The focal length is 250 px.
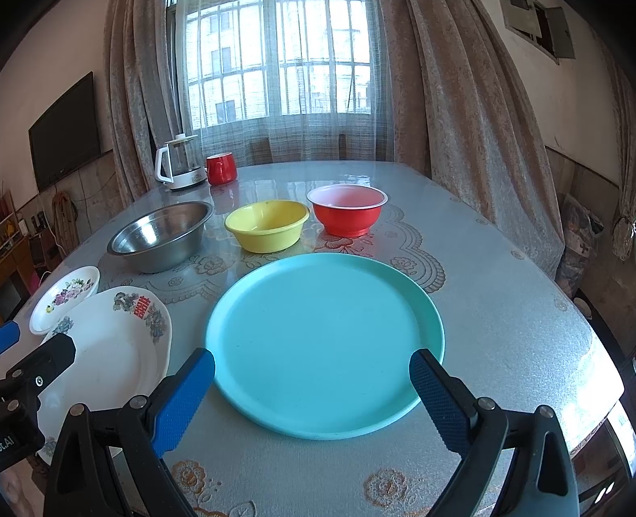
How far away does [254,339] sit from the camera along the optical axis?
0.199m

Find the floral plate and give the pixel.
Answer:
(66,296)

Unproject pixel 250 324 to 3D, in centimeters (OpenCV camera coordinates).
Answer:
(-6.1, 5.9, 21.3)

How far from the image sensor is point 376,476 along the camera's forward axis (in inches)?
4.04

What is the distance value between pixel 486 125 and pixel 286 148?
90.3 centimetres

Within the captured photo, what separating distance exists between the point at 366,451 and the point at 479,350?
0.135 m

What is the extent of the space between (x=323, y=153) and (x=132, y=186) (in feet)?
3.504

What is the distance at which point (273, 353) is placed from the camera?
0.613 feet

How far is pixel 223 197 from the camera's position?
559 millimetres

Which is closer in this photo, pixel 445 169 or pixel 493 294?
pixel 493 294

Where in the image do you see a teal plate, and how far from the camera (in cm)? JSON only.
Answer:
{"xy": [323, 339], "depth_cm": 19.9}

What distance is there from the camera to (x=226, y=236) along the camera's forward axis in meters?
0.376

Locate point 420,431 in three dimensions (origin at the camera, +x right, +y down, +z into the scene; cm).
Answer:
(7.0, 11.3, 12.5)

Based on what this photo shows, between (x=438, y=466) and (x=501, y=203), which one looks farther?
(x=501, y=203)

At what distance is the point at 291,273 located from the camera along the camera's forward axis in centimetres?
27.5

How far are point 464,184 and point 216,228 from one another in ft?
2.952

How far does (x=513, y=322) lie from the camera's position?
0.198 meters

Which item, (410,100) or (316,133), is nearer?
(410,100)

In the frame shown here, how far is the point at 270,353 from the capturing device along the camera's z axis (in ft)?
0.613

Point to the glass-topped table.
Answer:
(499,319)

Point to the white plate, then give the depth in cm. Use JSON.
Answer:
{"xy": [111, 351], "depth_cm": 16.7}

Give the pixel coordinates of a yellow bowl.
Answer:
(267,230)

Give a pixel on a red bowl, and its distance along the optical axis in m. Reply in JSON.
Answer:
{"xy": [347, 214], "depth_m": 0.314}
